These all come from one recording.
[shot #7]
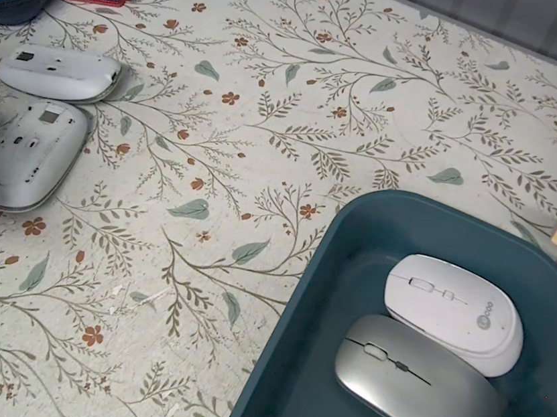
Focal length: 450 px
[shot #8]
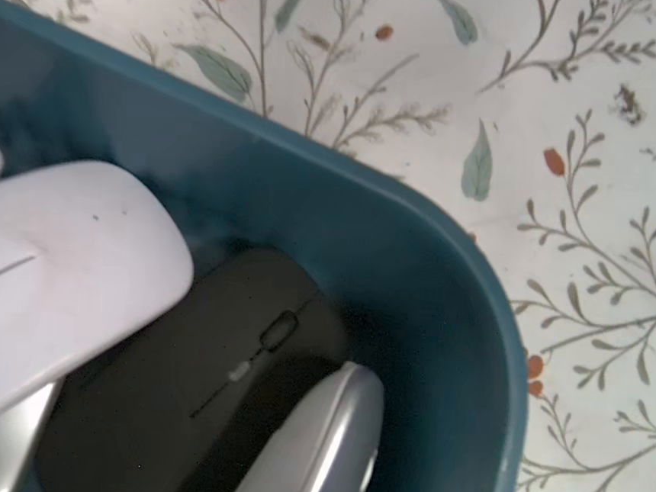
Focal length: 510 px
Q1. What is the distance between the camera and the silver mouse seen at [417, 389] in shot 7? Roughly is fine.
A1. ~27 cm

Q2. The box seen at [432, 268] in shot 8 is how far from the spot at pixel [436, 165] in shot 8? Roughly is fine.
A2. ~9 cm

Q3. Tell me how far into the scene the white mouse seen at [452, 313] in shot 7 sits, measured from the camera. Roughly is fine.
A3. ~29 cm

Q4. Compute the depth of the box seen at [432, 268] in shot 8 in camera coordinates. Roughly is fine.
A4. ~15 cm

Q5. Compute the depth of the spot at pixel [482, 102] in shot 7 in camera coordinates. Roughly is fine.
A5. ~45 cm

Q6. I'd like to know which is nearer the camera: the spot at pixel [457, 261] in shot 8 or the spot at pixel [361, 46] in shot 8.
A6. the spot at pixel [457, 261] in shot 8

